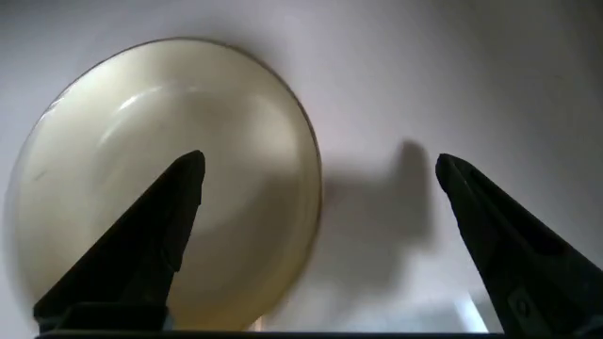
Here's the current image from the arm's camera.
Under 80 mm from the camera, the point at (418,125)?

nope

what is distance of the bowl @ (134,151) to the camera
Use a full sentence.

The estimated depth of the bowl @ (134,151) from the camera is 181 mm.

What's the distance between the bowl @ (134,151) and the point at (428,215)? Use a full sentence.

The 3D distance between the bowl @ (134,151) and the point at (428,215) comes to 169 mm.

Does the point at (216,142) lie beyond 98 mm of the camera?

yep

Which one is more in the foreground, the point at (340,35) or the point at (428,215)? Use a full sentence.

Between the point at (340,35) and the point at (428,215), the one that comes first in depth is the point at (428,215).

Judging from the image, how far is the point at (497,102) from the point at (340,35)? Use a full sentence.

In the real scene, the point at (497,102) and the point at (340,35) are separated by 93 mm, point to point.

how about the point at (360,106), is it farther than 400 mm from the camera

nope

